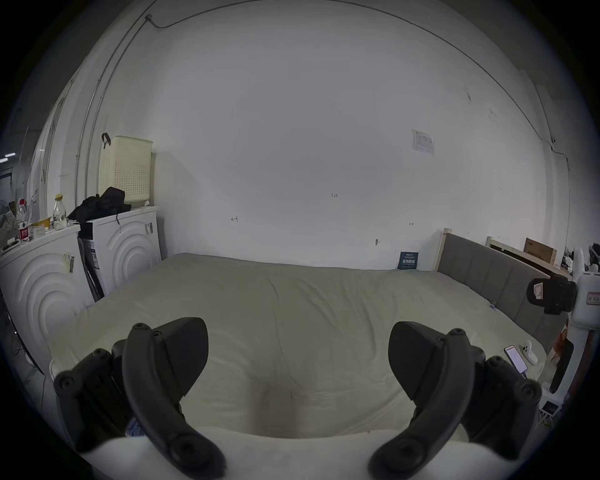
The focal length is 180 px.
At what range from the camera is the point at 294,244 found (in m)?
1.17

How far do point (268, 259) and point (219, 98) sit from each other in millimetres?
1216

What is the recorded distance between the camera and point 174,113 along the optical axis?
0.91m

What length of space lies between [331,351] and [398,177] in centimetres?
114.4

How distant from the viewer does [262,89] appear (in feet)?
2.94

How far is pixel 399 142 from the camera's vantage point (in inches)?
39.40

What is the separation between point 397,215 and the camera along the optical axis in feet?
3.70

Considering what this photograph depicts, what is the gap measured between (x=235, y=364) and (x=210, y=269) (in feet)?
2.19

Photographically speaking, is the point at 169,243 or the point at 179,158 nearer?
the point at 179,158

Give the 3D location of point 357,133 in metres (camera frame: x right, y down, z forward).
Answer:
(0.378, -0.703, 0.992)

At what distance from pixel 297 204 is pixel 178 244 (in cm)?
95.6

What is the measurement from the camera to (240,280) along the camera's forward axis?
845mm

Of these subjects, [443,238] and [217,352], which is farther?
[443,238]

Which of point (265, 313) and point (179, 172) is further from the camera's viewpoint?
point (179, 172)

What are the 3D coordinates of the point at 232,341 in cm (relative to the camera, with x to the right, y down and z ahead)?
(-20.5, 30.7, 45.9)

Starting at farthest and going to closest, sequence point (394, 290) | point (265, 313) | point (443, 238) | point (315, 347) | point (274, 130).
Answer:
1. point (443, 238)
2. point (274, 130)
3. point (394, 290)
4. point (265, 313)
5. point (315, 347)

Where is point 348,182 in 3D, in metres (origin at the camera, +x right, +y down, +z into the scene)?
(0.307, -0.377, 1.073)

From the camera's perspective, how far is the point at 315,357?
1.430ft

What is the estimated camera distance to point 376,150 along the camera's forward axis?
1.02 meters

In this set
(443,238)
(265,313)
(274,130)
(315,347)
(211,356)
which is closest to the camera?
(211,356)

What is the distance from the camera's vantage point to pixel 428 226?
1143 millimetres

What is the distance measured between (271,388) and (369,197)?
1.14 metres

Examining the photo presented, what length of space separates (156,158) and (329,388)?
1.71m
